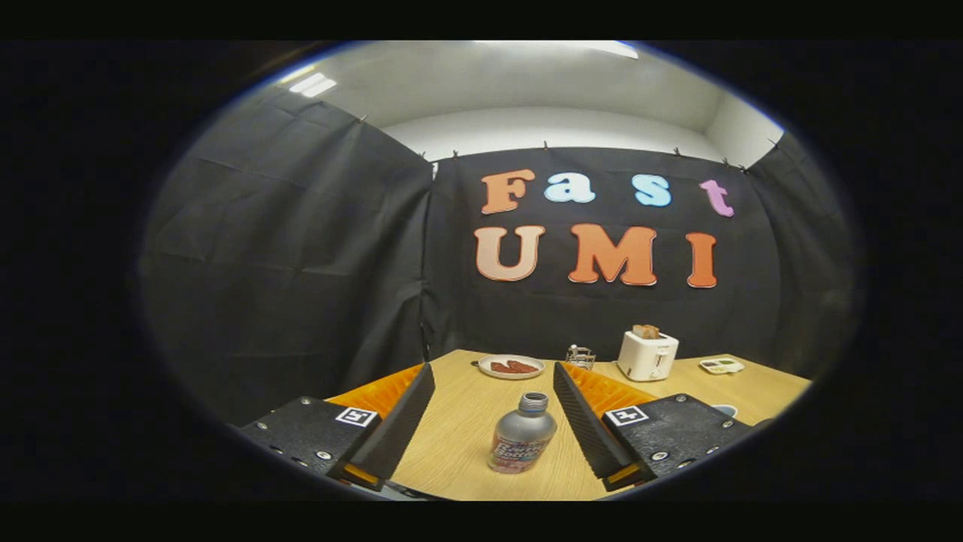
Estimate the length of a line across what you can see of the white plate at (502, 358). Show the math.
True span ≈ 23.1 cm
Edge pixels: (478, 366), (544, 366)
Span in the image = 544 − 478 = 66 px
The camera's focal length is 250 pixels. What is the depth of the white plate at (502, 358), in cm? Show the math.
Distance from the camera = focal length × true span / span in the image = 250 × 23.1 / 66 = 87.5 cm
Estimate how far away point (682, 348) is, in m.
0.76
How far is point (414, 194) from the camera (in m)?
1.18
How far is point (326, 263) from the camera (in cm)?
80.6
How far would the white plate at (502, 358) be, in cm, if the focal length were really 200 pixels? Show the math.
Distance from the camera = focal length × true span / span in the image = 200 × 23.1 / 66 = 70.0 cm
